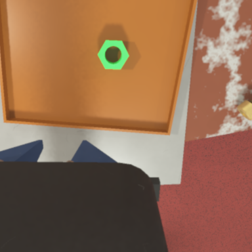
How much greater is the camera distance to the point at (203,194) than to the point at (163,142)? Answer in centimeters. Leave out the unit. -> 118.4
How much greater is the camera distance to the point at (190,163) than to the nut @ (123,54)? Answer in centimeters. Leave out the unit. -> 116.6
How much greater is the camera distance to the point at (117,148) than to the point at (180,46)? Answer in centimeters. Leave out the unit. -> 6.0
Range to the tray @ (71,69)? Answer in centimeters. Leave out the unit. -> 34.1
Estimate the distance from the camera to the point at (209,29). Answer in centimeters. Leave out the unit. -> 34.0
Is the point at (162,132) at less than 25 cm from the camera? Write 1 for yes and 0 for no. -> 0
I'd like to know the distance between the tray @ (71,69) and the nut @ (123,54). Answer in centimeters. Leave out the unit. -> 8.4
